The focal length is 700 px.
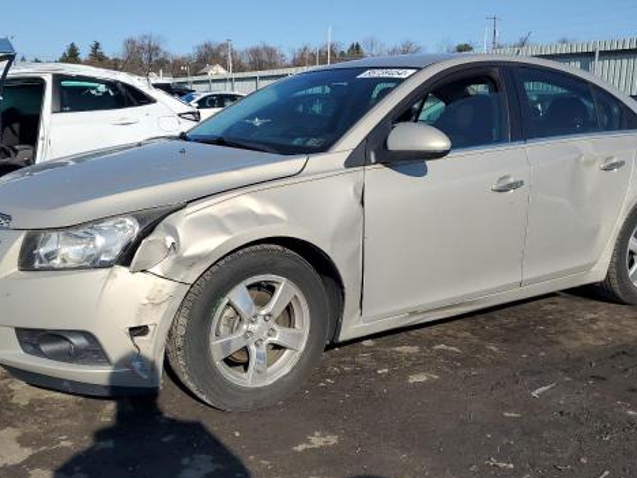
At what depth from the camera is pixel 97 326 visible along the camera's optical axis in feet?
9.36

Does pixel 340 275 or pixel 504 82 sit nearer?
pixel 340 275

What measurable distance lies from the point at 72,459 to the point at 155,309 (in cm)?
70

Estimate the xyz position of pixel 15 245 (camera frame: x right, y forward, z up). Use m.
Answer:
(-1.28, 2.96, -0.03)

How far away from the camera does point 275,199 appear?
3.16m

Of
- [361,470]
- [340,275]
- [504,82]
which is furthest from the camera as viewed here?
[504,82]

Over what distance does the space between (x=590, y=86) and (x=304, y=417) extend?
116 inches

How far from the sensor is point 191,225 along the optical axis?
2930mm

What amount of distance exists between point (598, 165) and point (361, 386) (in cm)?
208

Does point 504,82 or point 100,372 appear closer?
point 100,372

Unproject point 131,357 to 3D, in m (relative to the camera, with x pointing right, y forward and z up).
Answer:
(-0.78, 2.92, -0.49)

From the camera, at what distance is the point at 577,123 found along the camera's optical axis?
4432 millimetres

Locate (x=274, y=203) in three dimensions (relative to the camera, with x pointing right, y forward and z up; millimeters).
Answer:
(-199, 3146, 159)

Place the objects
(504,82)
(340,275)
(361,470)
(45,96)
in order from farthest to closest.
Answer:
1. (45,96)
2. (504,82)
3. (340,275)
4. (361,470)

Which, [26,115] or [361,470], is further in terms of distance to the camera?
[26,115]

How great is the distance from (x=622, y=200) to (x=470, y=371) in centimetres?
165

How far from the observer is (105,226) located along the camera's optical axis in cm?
289

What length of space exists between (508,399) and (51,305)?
2.17 metres

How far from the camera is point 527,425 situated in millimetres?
3180

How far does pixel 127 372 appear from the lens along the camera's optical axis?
9.61 feet

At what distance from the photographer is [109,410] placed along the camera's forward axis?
130 inches

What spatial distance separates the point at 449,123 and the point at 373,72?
1.82ft

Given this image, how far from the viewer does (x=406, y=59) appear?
165 inches
